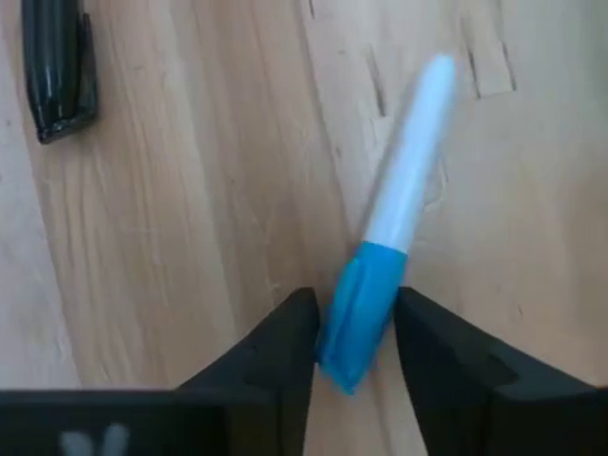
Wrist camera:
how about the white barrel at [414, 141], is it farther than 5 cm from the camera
yes
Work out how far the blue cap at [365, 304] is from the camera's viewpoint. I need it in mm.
90 mm
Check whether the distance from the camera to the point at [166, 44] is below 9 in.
yes
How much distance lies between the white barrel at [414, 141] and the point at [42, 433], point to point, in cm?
8.6 cm
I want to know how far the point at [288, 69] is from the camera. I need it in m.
0.100 m
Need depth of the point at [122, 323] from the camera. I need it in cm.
10.0 cm
